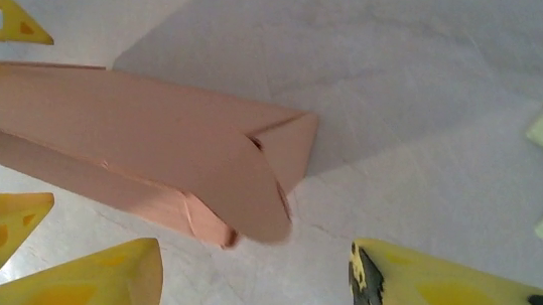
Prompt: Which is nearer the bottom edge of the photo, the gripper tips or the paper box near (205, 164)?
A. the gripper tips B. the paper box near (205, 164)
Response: A.

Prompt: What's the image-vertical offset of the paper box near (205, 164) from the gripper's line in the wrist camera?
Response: up by 0.9 cm

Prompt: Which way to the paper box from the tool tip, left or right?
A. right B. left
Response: B.

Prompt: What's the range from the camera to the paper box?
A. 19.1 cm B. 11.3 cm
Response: B.

